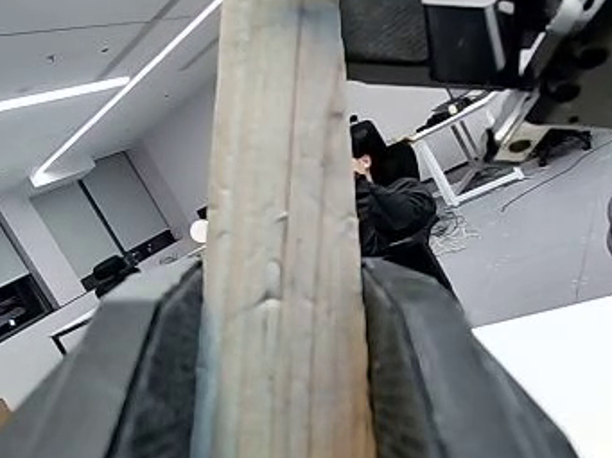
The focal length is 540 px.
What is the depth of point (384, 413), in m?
0.079
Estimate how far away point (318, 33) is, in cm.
11.4
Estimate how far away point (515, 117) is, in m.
0.172
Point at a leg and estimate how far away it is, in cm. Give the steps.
Position in the image: (277, 108)
Opposite edges: (210, 196), (354, 196)
Apparent span = 354 - 210 = 144 px
Physical span: about 2.6 cm
Depth = focal length * physical span / apparent span = 540 * 2.6 / 144 = 9.8 cm
